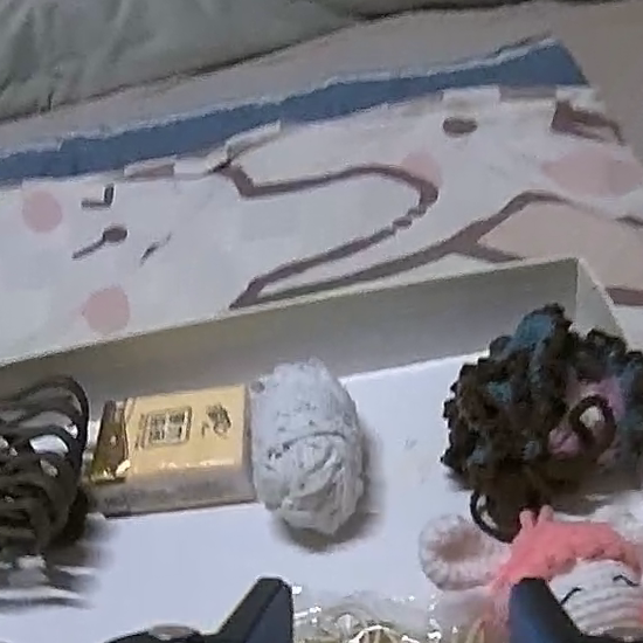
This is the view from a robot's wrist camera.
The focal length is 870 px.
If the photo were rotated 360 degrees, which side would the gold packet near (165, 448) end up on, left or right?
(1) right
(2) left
2
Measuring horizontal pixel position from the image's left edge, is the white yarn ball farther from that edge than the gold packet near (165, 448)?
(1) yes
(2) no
1
